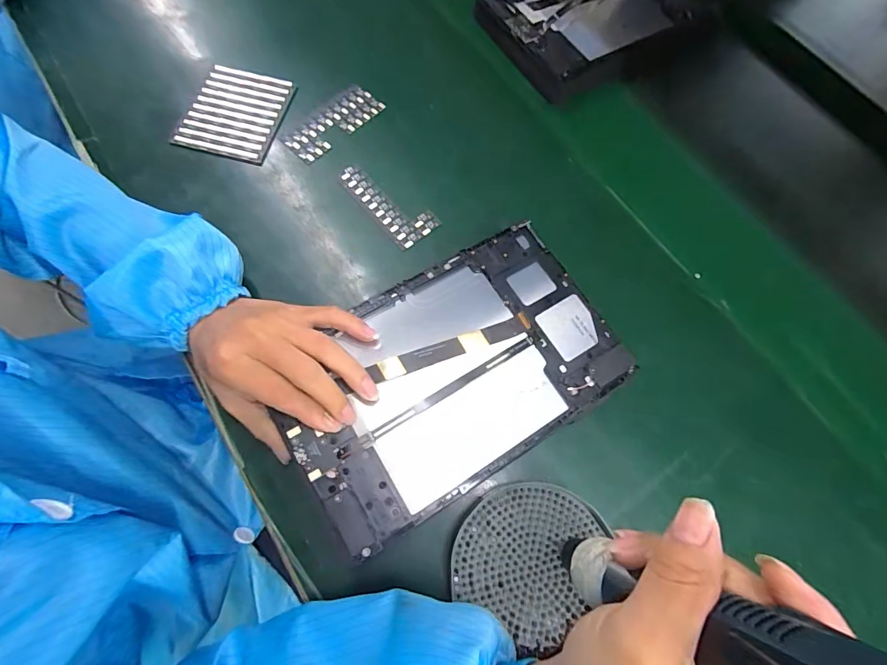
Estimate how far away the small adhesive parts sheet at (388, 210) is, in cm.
37.4
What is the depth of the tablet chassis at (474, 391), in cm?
29.8
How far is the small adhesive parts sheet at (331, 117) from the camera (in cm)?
40.3
